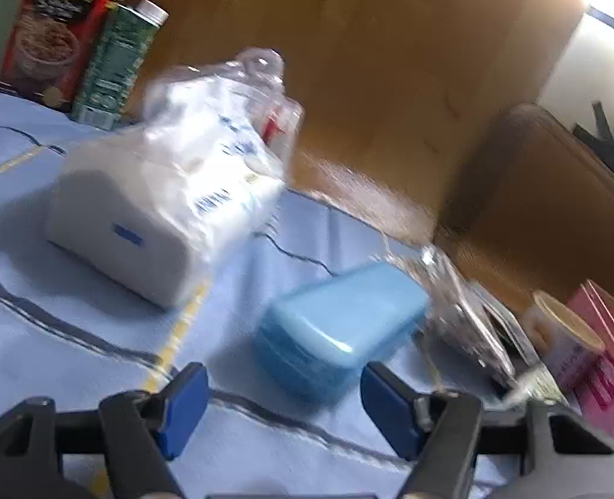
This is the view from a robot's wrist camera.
- Depth ordering question: the spot at pixel (175, 17) in front of the spot at pixel (485, 342) relative to the camera?
= no
- Distance between the spot at pixel (251, 471) and the spot at pixel (515, 113) please
In centimeters, please. Just the number.
= 52.3
- Give me the range from the camera to the spot at pixel (251, 471). In centimeters, please. Just the number.
= 14.7
- Would you say the spot at pixel (189, 474) or the spot at pixel (515, 113) is farther from the camera?
= spot at pixel (515, 113)
